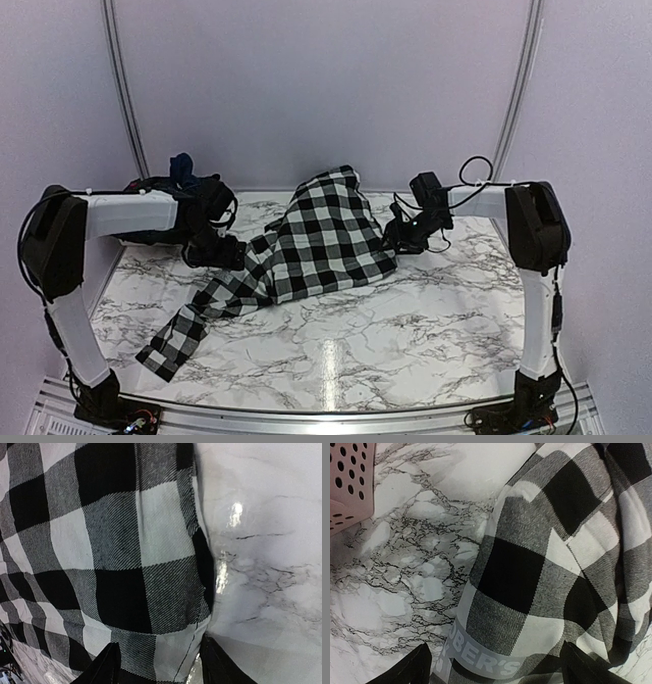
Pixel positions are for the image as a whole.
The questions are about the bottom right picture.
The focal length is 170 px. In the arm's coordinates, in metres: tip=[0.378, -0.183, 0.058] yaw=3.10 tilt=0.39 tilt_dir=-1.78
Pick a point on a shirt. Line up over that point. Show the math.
Shirt: at (541, 569)
Going straight down, the gripper lands at: (494, 646)
Error right in the image ≈ 0.029 m
Error up in the image ≈ 0.051 m
Image right, in the arm's axes = (cos(yaw), sin(yaw)) = (cos(3.10), sin(3.10)) = (-0.999, 0.042)
Image up, in the arm's axes = (-sin(yaw), cos(yaw)) = (-0.042, -0.999)
Move = error right × image right + error up × image up = 0.029 × (-0.999, 0.042) + 0.051 × (-0.042, -0.999) = (-0.031, -0.050) m
Goal = tip + move = (0.378, -0.183) + (-0.031, -0.050) = (0.347, -0.233) m
Length of the move = √((-0.031)² + (-0.050)²) = 0.059 m
Lined up before moving (within 0.02 m)? 0.059 ≥ 0.02, so no
